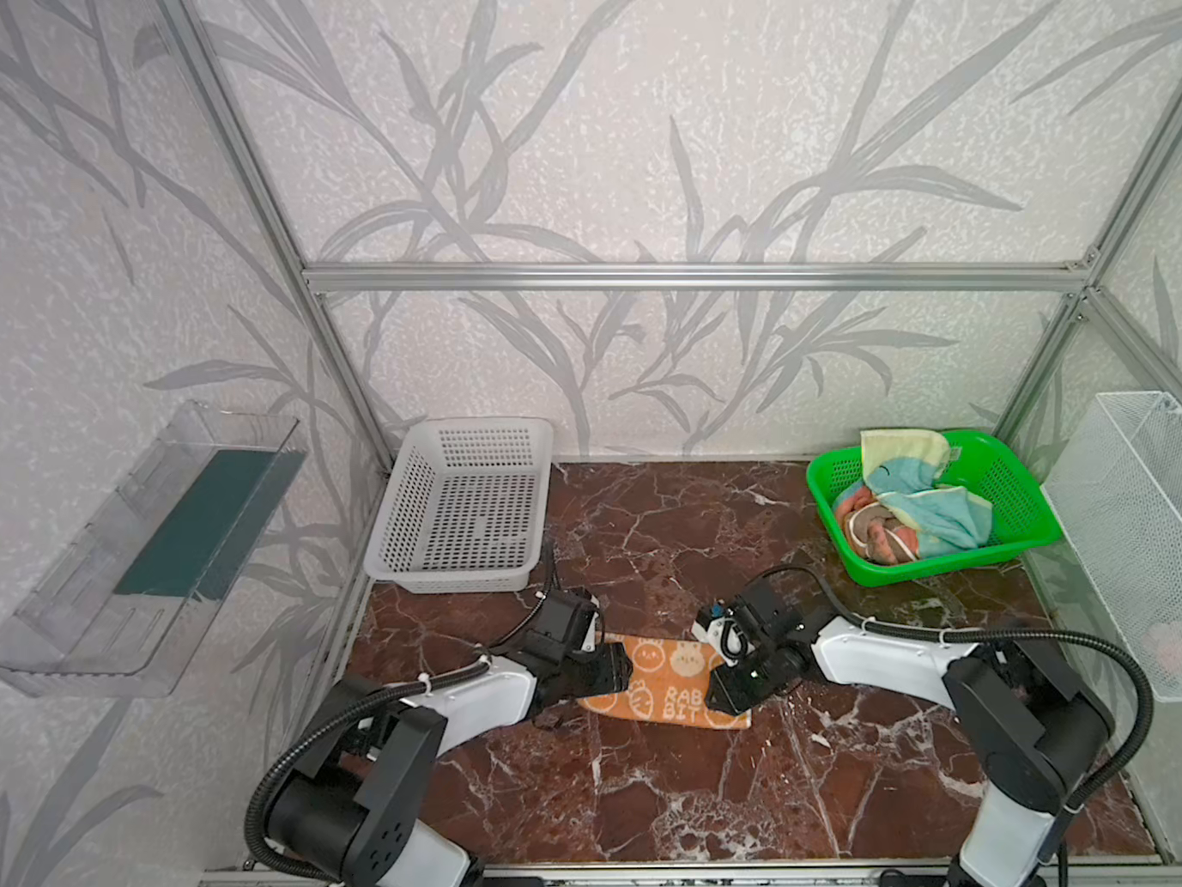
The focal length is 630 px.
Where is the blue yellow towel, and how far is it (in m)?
(903, 468), 1.138 m
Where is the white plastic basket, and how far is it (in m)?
(463, 509), 1.156 m
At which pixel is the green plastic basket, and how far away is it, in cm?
(1021, 519), 109.5 cm
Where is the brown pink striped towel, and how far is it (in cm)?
(881, 531), 103.9 cm
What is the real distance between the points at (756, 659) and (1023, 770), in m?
0.357
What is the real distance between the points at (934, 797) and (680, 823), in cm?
34.2
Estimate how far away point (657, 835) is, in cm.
81.1
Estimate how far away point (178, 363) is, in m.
0.750
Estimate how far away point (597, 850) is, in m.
0.802
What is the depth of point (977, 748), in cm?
51.6
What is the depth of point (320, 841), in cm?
44.2
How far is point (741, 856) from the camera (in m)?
0.795
